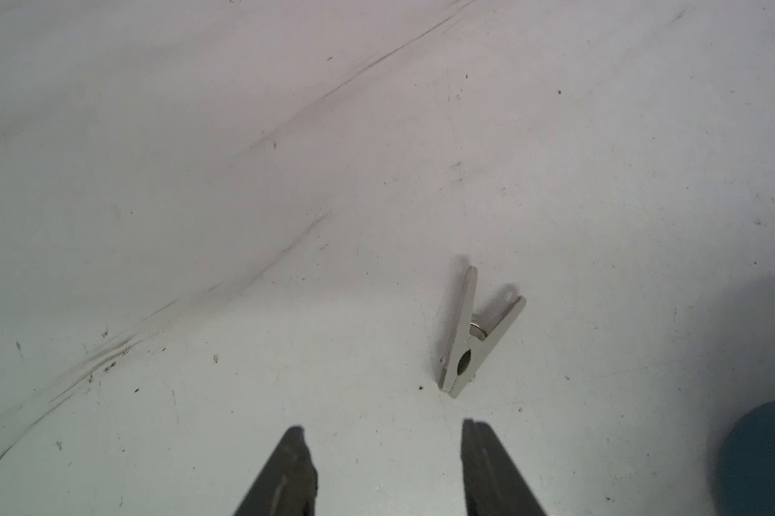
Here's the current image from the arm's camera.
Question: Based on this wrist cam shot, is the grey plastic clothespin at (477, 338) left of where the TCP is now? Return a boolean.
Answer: false

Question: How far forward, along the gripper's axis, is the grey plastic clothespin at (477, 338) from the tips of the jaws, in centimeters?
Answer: 8.5 cm

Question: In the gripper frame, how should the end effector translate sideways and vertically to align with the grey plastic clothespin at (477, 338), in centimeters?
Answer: right: 4.8 cm; down: 5.3 cm

